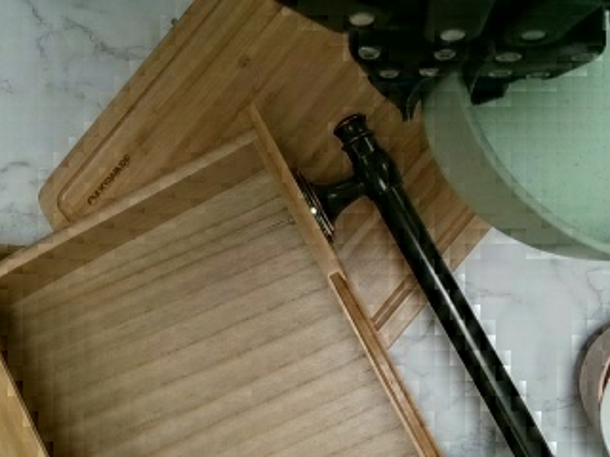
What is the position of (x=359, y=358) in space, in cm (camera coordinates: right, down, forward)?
(4.1, 9.7, 43.9)

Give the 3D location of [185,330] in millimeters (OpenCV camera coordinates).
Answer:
(-91, 78, 450)

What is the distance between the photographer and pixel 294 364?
1.454ft

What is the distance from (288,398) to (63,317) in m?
0.18

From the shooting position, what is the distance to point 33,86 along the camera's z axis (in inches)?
20.04

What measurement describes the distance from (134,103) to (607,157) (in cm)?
38.0

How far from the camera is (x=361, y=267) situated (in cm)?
45.6

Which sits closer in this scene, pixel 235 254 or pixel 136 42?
pixel 235 254

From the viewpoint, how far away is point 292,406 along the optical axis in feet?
1.45

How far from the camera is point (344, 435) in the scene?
0.44m

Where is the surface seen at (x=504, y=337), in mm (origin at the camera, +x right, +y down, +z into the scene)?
(157, 87, 464)

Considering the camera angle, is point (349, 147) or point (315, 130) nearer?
point (349, 147)

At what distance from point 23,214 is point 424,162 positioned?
0.34m

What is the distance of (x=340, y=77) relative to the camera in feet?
1.52

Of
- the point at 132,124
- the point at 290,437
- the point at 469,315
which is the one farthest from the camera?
the point at 132,124

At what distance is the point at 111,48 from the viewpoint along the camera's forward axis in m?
0.51

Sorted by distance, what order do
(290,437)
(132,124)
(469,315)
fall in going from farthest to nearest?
(132,124) → (290,437) → (469,315)

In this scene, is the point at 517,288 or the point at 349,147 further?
the point at 517,288

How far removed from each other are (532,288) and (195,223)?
26.9 centimetres

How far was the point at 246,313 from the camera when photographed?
448 millimetres

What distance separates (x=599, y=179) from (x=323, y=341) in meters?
0.28

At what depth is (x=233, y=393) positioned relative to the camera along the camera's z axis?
445mm

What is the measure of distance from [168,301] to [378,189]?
0.18 meters
